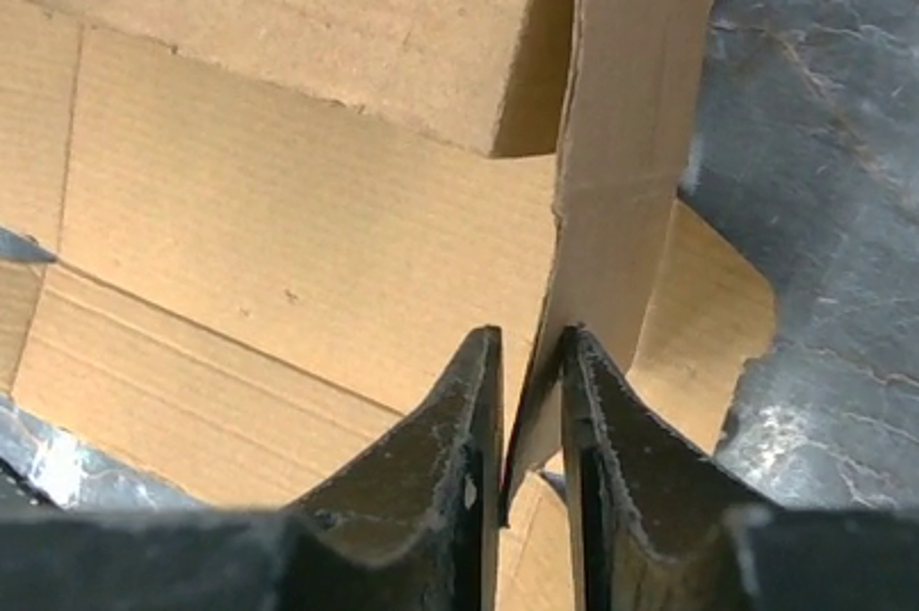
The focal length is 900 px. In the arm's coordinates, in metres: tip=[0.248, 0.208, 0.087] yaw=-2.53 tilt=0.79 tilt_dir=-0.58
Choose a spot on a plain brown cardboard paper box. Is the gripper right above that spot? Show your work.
Plain brown cardboard paper box: at (290, 26)
Going straight down, the gripper lands at: (529, 352)
Error right in the image ≈ -0.032 m
Error up in the image ≈ 0.053 m
Image right, in the arm's axes = (cos(yaw), sin(yaw)) = (cos(-2.53), sin(-2.53)) = (-0.819, -0.574)
Image up, in the arm's axes = (-sin(yaw), cos(yaw)) = (0.574, -0.819)
Move = error right * image right + error up * image up = -0.032 * (-0.819, -0.574) + 0.053 * (0.574, -0.819) = (0.057, -0.025) m
New position = tip + move = (0.248, 0.208) + (0.057, -0.025) = (0.305, 0.183) m
Distance to move = sqrt(0.057^2 + (-0.025)^2) = 0.062 m
Lined up (within 0.02 m)? 0.062 >= 0.02, so no
